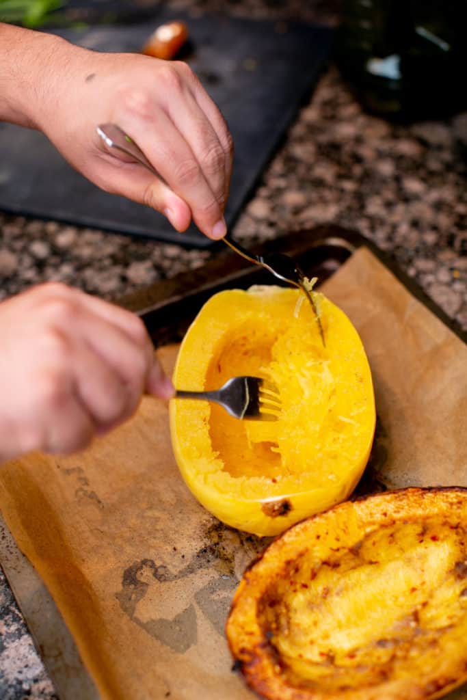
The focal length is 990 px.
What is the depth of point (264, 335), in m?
0.64
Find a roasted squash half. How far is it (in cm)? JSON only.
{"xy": [304, 425], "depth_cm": 58.5}
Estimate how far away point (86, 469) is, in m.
0.62
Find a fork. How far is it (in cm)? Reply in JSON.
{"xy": [266, 260], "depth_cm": 61.1}
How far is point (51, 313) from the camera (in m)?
0.47
